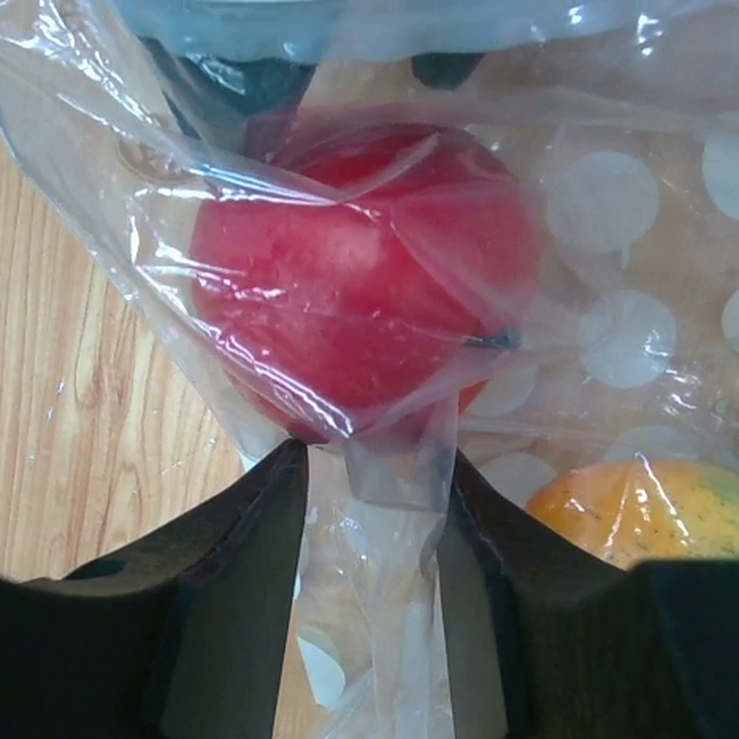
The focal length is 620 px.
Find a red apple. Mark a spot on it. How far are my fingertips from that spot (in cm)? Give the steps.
Where the fingertips would meet: pixel (368, 457), depth ≈ 14.9 cm
Red apple: pixel (333, 305), depth ≈ 12.1 cm
Forward = object depth - fingertip depth = 12.1 - 14.9 = -2.8 cm
Right of the fingertips ≈ -0.6 cm
Down from the fingertips ≈ -3.3 cm
Distance = √(forward² + right² + down²) = √((-2.8)² + (-0.6)² + (-3.3)²) = 4.4 cm
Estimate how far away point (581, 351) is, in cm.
18.1
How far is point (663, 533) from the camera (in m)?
0.144
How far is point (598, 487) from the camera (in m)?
0.158
